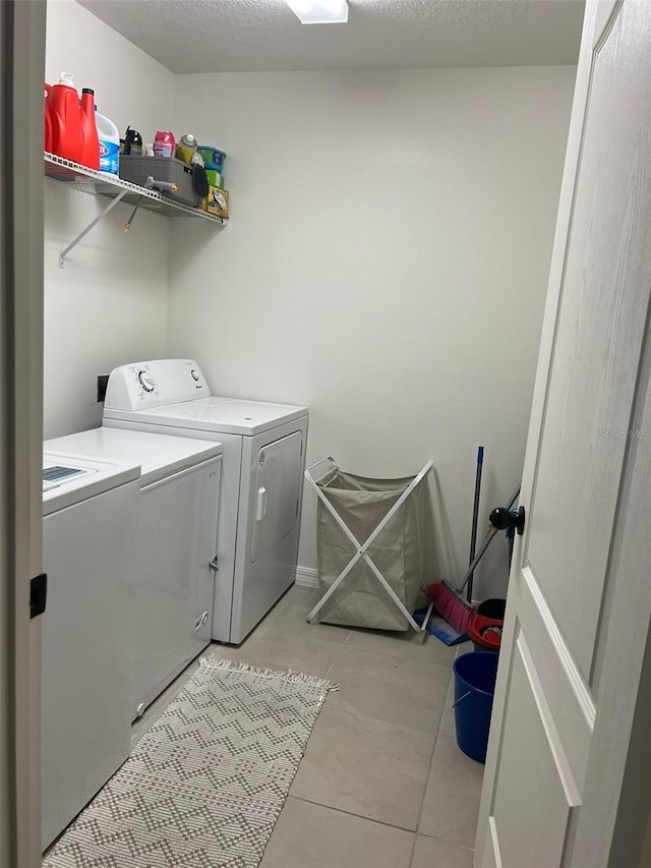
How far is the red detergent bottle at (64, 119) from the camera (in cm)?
207.4
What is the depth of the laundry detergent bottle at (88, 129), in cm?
216.6
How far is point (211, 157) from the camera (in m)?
2.939
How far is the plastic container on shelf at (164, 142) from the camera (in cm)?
261.9
